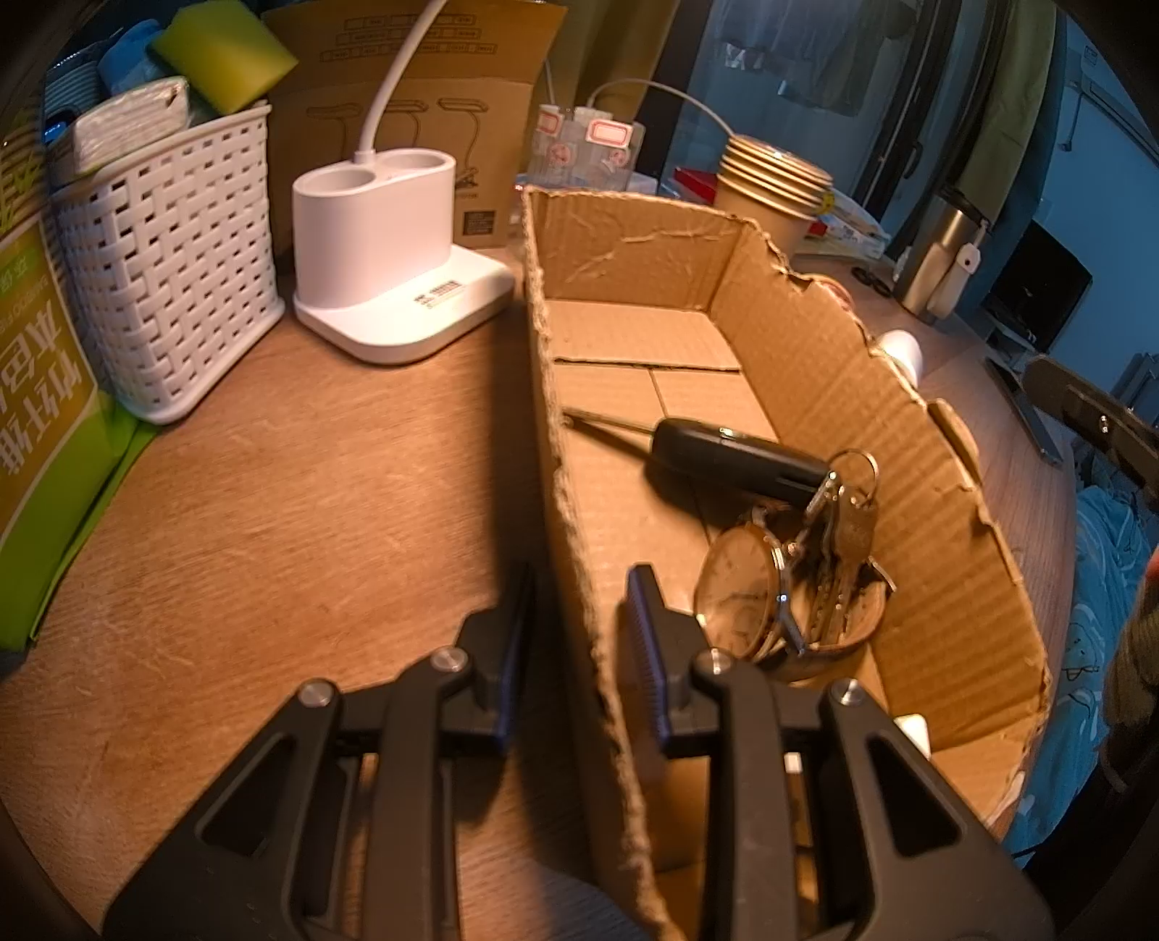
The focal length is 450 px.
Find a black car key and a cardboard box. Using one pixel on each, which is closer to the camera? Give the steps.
Black car key: at (706, 452), depth ≈ 14.1 cm
Cardboard box: at (661, 308), depth ≈ 23.9 cm
Comparison: 14.1 < 23.9
Closer: black car key
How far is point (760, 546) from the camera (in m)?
0.108
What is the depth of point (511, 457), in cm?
15.9
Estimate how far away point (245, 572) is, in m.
0.111
